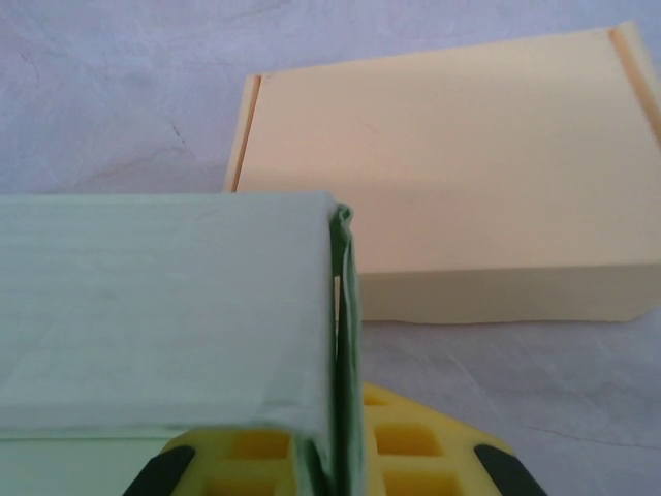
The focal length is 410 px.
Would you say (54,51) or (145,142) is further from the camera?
(54,51)

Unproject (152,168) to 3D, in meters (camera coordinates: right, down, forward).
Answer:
(-0.098, -0.045, 0.228)

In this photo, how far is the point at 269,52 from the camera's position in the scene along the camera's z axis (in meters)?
0.257

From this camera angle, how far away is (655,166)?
0.120 m

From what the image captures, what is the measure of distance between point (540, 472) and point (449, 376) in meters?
0.039

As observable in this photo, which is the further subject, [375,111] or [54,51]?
[54,51]

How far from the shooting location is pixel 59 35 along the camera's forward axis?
0.323 metres

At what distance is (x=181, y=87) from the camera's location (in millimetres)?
258

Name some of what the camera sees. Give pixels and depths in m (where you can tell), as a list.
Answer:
- orange box [444,175]: 0.134 m
- green paper box [166,301]

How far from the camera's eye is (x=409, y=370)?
149 millimetres

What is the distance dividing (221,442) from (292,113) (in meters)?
0.131

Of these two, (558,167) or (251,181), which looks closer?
(558,167)

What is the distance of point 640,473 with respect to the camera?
0.399 ft

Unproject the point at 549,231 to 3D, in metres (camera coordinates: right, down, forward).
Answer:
(0.065, -0.005, 0.117)

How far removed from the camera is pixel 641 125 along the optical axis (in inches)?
5.05

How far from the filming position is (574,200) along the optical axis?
0.120 m

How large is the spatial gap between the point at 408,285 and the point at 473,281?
0.019m

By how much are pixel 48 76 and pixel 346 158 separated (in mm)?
278
